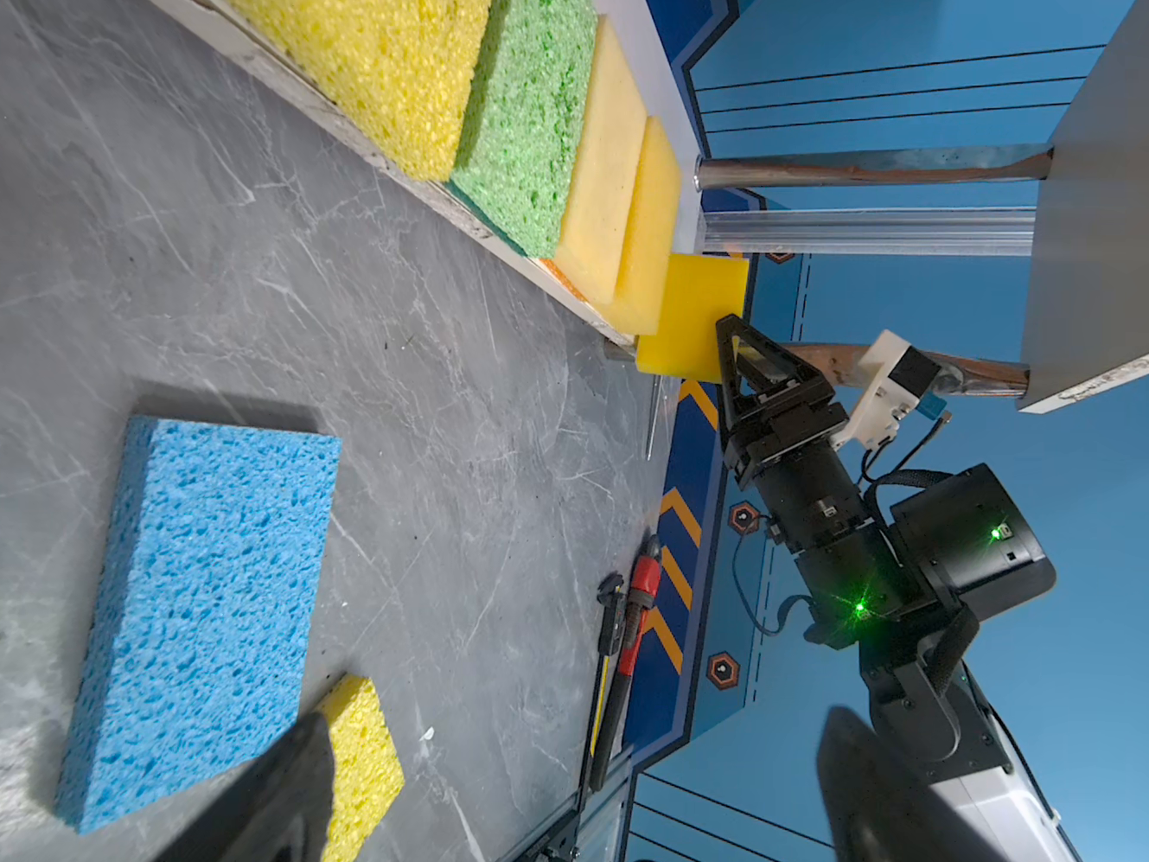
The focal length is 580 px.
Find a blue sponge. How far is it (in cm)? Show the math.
Location: (192, 672)
Edge pixels: (95, 613), (306, 653)
Size in pixels = √((306 - 95)² + (653 - 613)²) = 215 px
Physical size ≈ 7.8 cm
Distance from the camera = focal length × physical size / size in pixels = 580 × 7.8 / 215 = 21.0 cm
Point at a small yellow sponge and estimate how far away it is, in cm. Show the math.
Location: (630, 311)
Edge pixels: (624, 332), (672, 148)
Size in pixels = √((672 - 624)² + (332 - 148)²) = 190 px
Physical size ≈ 12.0 cm
Distance from the camera = focal length × physical size / size in pixels = 580 × 12.0 / 190 = 36.6 cm
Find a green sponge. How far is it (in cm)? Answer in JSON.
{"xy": [521, 131], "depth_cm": 22.4}
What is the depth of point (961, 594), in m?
0.331
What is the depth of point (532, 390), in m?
0.433
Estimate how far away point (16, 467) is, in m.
0.164
